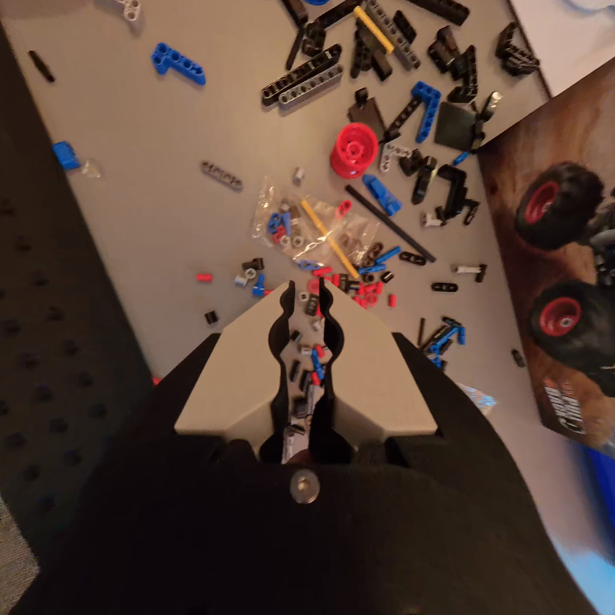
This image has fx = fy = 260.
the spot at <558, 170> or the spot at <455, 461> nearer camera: the spot at <455, 461>
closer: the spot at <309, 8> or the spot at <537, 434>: the spot at <309, 8>
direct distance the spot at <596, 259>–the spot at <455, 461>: 19.8 centimeters
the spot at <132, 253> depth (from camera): 17.7 centimeters
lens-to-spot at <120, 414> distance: 16.3 centimeters
